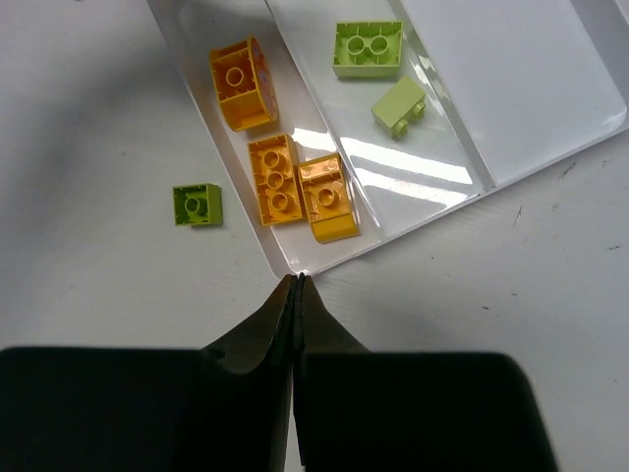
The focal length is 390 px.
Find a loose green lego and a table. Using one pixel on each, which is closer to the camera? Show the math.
Loose green lego: pixel (198, 206), depth ≈ 31.8 cm
Table: pixel (88, 294), depth ≈ 35.8 cm
Comparison: 31.8 < 35.8
Closer: loose green lego
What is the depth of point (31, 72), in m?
0.364
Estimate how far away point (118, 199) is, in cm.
34.6
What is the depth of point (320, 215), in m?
0.286
